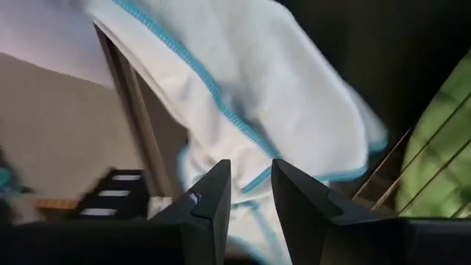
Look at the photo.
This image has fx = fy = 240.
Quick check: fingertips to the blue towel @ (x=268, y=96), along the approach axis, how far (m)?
0.072 metres
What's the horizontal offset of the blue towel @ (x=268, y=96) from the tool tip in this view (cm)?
1.3 centimetres to the right
